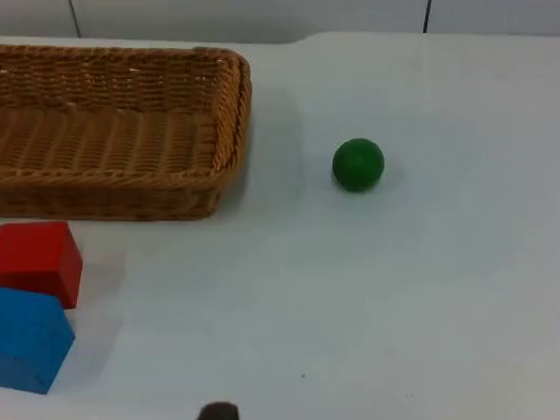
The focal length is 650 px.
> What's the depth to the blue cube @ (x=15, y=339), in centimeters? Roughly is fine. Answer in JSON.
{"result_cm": 42}
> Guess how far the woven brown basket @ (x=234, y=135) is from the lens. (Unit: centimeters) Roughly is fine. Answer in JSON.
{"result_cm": 52}
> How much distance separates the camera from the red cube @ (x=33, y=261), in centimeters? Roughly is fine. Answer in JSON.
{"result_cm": 46}
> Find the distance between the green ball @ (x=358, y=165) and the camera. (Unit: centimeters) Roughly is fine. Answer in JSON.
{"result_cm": 54}
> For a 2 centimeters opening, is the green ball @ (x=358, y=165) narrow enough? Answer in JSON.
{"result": false}
